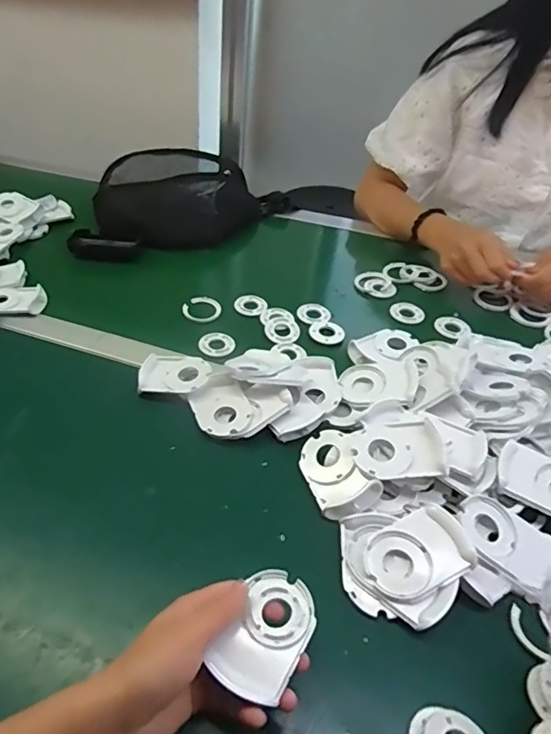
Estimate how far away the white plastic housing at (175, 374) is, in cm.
61.3
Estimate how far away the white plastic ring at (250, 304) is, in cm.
74.5
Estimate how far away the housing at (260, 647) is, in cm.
36.0
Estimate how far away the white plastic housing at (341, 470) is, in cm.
50.3
